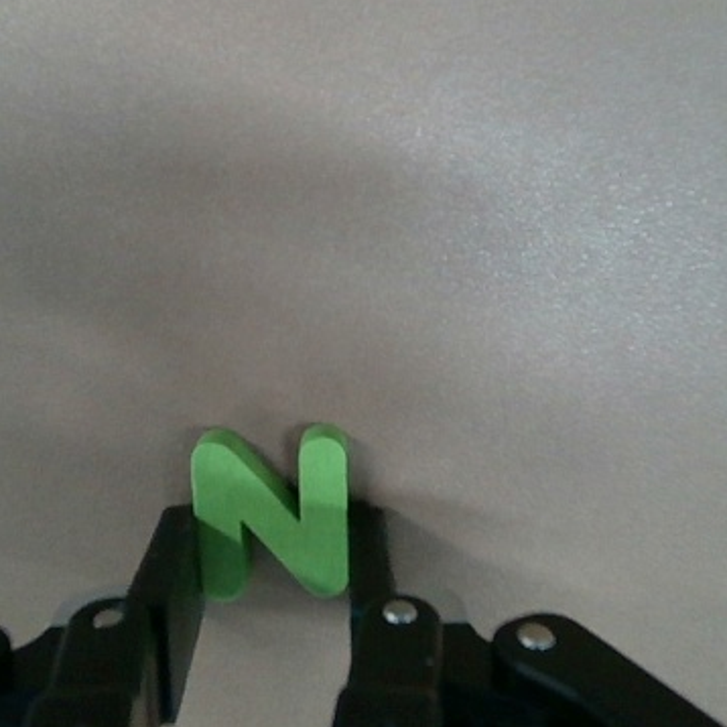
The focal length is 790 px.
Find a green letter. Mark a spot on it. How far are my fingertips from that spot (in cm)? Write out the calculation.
Where the fingertips would meet: at (273, 549), depth ≈ 16.4 cm
Green letter: at (242, 498), depth ≈ 14.5 cm
Forward = object depth - fingertip depth = 14.5 - 16.4 = -1.9 cm
Right of the fingertips ≈ -0.5 cm
Down from the fingertips ≈ -1.6 cm
Distance = sqrt(forward^2 + right^2 + down^2) = sqrt((-1.9)^2 + (-0.5)^2 + (-1.6)^2) = 2.5 cm
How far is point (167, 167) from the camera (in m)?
0.15
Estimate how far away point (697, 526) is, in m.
0.15
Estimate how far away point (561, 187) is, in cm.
15.1
